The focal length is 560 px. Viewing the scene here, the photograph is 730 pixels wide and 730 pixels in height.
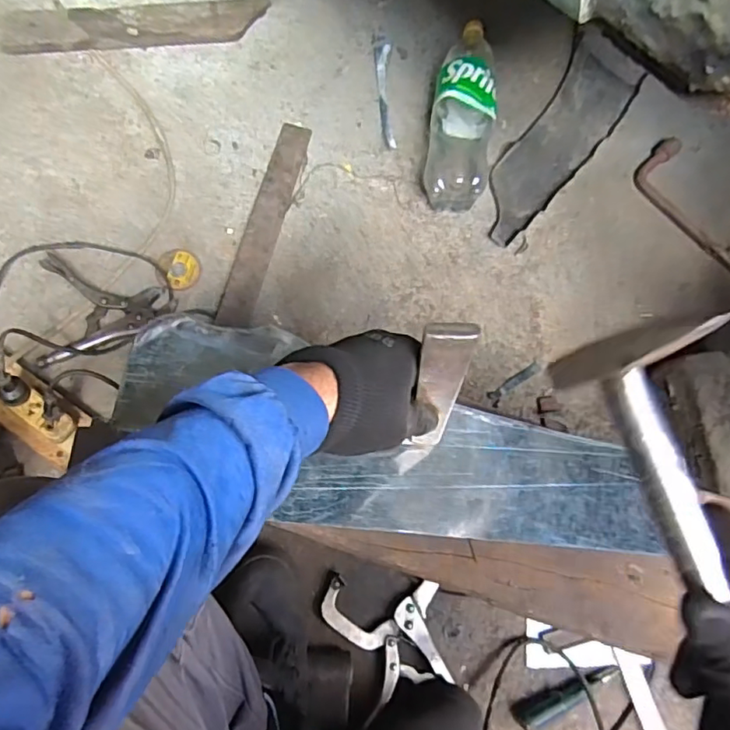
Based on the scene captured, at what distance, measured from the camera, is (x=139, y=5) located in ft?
3.312

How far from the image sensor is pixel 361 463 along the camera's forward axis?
0.500 meters

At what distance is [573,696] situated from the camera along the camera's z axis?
0.736 meters

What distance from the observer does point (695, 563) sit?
0.961 ft

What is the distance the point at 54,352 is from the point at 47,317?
0.067 m

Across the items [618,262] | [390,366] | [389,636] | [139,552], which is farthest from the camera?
[618,262]

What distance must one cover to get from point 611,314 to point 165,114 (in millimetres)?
797

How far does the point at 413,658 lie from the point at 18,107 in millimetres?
1068

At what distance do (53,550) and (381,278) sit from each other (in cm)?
74.9

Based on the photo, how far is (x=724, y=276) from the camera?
1037 millimetres

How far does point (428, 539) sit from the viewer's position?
48.9 centimetres

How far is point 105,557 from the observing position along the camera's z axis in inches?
8.94

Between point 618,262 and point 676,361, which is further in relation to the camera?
point 618,262

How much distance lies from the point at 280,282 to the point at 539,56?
65.5 centimetres

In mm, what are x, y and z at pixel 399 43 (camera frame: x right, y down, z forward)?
(47, -557, 1091)

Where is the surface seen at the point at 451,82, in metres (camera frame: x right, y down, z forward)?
(0.122, -0.430, 0.968)

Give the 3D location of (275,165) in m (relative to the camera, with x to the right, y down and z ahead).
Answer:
(-0.156, -0.323, 0.957)

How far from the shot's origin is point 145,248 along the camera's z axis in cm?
86.2

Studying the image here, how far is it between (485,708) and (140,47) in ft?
3.865

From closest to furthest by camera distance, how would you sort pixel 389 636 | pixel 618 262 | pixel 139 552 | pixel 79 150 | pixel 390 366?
pixel 139 552
pixel 390 366
pixel 389 636
pixel 79 150
pixel 618 262

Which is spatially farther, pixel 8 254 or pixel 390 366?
pixel 8 254

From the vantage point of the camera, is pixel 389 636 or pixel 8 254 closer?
pixel 389 636

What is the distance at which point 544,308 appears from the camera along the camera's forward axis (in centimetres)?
94.8
